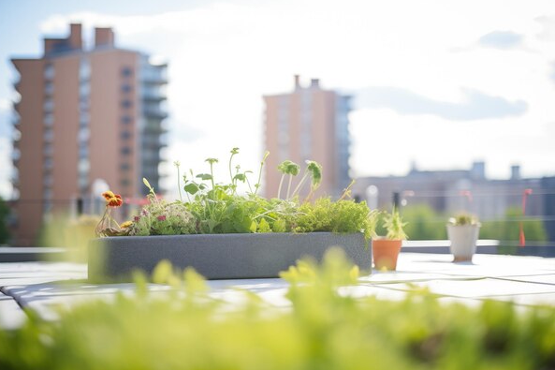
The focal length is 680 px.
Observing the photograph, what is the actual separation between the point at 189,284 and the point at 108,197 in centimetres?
453

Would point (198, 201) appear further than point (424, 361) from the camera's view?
Yes

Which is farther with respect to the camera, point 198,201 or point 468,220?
point 468,220

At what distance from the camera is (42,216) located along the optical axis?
65.1 m

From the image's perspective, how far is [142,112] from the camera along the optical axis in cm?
7102

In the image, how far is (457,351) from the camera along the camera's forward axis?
1371 mm

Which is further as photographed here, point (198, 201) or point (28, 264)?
point (28, 264)

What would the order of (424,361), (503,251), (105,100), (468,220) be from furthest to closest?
(105,100)
(503,251)
(468,220)
(424,361)

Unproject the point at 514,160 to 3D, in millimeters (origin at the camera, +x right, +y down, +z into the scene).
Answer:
(18107, -1861, 52022)

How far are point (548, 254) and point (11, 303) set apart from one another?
964 centimetres

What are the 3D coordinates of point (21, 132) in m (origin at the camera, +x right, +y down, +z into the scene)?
(-25.96, -5.31, 68.98)

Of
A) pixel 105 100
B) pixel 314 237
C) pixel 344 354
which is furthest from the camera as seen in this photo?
pixel 105 100

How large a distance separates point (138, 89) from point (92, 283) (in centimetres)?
6670

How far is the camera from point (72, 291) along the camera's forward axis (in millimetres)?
4242

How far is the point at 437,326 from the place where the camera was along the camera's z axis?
1.78 meters

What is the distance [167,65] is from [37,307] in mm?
72181

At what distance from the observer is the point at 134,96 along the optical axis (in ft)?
228

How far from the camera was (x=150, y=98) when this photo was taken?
72.0 m

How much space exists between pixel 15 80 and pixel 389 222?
231 ft

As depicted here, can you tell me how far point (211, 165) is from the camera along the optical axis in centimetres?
583

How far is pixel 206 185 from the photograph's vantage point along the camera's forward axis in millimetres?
5915

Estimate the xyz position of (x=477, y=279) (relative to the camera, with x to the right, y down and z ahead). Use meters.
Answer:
(1.47, 0.70, 5.01)

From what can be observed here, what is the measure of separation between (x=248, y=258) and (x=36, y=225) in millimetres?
63455
